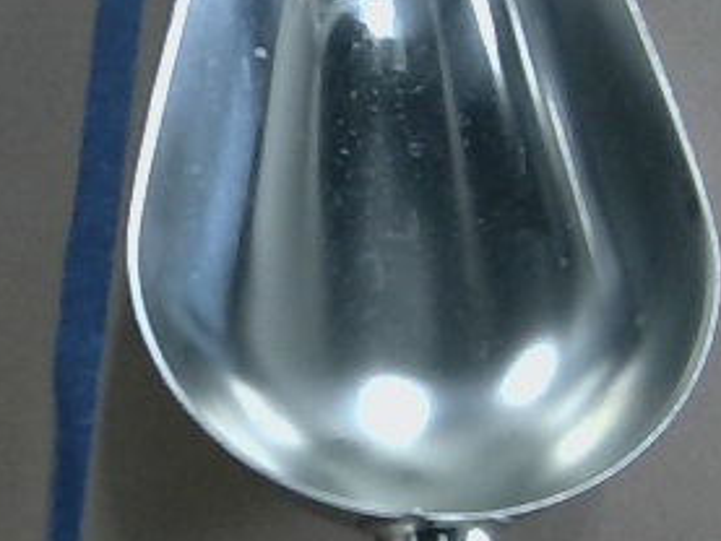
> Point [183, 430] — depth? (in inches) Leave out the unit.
9.3
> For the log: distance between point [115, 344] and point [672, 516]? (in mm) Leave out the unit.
114
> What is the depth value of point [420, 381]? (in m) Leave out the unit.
0.223
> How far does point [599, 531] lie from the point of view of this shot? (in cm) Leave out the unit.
23.8
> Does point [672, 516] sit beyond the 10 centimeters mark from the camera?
Yes
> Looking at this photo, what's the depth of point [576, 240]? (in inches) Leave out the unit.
9.2
